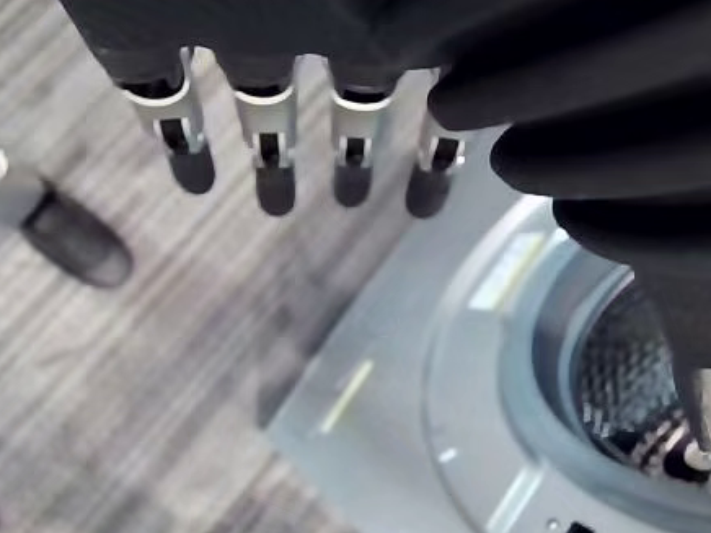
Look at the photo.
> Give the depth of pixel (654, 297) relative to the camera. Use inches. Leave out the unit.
3.0
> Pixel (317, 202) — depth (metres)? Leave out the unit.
0.648
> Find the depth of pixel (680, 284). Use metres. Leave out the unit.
0.070
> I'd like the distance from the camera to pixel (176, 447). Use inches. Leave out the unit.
22.0
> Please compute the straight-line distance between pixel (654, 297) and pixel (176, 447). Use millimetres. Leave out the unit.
589
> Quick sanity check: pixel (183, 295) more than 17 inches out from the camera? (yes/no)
Yes
